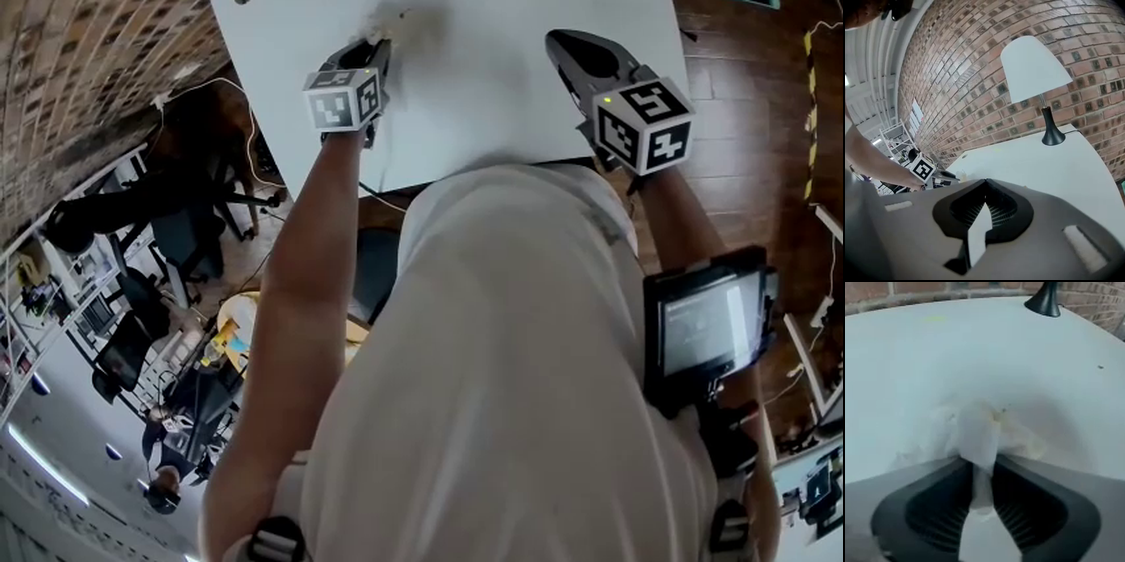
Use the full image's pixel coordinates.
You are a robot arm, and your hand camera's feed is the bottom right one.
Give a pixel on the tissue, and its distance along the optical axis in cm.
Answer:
[976, 428], 10.8 cm

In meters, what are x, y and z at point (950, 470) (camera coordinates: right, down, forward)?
(-0.018, 0.026, 0.094)

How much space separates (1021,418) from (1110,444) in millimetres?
99

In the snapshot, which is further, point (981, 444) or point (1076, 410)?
point (1076, 410)

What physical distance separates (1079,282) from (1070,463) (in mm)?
756

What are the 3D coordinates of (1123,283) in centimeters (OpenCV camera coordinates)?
(96.8, -84.0, 75.1)

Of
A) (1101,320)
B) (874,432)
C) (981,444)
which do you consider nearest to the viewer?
(981,444)

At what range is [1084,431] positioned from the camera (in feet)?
0.560

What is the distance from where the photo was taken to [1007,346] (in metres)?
0.235

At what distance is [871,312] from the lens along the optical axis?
0.236 m

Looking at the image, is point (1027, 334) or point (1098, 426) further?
point (1027, 334)

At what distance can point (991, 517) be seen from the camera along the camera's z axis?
0.434 feet

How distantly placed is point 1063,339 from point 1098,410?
0.546 feet

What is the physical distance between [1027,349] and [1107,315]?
1192mm

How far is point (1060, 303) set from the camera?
0.546 meters

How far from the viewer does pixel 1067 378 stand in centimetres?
21.6

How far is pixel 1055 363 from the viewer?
231 millimetres
